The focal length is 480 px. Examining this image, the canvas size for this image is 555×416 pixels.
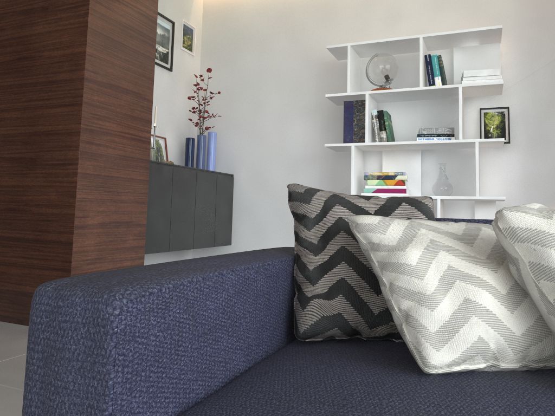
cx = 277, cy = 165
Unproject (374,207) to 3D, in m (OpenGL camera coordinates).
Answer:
(0.25, -0.11, -1.25)

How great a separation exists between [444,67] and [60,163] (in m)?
2.59

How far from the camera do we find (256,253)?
1172 mm

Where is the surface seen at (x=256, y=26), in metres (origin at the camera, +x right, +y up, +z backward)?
(-0.18, 1.18, -4.07)

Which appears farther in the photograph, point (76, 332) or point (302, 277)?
point (302, 277)

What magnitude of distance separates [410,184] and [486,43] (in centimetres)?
109

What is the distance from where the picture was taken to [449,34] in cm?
313

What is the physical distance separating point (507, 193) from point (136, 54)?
2.52 metres

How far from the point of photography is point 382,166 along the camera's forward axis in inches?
137

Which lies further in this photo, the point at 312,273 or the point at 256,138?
the point at 256,138

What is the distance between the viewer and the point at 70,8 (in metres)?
2.55

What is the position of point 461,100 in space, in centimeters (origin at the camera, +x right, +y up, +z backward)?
(117, 41, -305)

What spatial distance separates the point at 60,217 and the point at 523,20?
313cm

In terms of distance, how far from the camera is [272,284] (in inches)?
43.0

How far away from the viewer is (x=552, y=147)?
309 cm

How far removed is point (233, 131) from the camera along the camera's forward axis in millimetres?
4051

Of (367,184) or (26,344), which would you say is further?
(367,184)

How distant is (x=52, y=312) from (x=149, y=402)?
0.62 feet

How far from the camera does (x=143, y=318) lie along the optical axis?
68 cm

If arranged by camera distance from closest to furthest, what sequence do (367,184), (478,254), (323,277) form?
(478,254) < (323,277) < (367,184)

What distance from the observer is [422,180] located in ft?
11.1

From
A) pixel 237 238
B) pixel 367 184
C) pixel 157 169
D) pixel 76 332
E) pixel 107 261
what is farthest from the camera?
pixel 237 238

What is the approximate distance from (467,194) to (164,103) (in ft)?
7.71
